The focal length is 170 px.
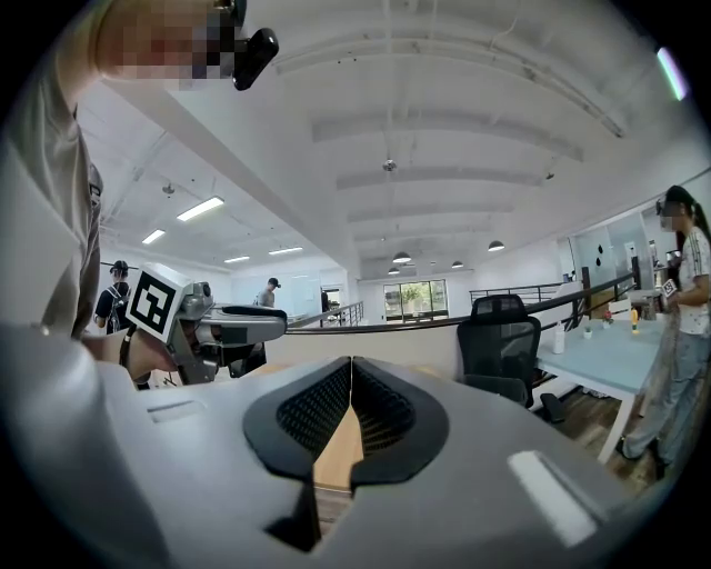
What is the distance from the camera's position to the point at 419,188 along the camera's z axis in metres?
3.653

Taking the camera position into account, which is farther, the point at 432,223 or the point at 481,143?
the point at 432,223

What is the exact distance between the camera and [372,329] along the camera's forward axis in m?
1.107

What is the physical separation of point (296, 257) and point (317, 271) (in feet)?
3.257

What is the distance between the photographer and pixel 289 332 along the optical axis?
1185mm

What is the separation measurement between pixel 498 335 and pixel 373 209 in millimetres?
4353

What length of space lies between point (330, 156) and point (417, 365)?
130.21 inches

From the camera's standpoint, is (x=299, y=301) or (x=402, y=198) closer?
(x=402, y=198)

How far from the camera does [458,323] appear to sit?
100.4 cm

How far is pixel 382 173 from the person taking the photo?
3.187 meters

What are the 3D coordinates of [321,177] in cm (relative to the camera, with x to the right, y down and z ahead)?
(-57.2, -180.0, 266.2)

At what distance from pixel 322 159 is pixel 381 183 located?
1.423 metres

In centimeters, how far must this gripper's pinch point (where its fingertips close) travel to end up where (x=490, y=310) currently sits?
116.4

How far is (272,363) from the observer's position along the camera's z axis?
1.157 metres

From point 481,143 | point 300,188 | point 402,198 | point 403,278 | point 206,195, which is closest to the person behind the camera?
point 300,188

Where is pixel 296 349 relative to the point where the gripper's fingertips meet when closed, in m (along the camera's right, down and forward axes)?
(-0.422, 0.462, 1.047)

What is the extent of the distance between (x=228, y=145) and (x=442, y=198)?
483.4 cm

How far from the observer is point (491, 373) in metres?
0.765

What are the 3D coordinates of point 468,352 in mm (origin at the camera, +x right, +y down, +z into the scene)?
(727, 467, 904)

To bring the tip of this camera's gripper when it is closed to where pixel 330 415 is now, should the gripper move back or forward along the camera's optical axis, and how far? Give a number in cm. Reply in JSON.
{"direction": "back", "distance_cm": 2.7}

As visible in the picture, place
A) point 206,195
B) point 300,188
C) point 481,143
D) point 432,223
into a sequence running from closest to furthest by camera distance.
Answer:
point 300,188, point 481,143, point 206,195, point 432,223

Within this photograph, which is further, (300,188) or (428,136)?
(428,136)

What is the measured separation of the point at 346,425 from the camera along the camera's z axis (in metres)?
0.511

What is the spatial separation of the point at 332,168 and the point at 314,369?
11.893ft

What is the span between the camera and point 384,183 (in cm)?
347.7

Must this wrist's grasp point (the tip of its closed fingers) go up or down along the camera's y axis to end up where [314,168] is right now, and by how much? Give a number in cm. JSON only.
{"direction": "up", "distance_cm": 180.2}

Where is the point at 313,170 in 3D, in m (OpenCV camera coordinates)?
(-0.624, -1.688, 2.299)
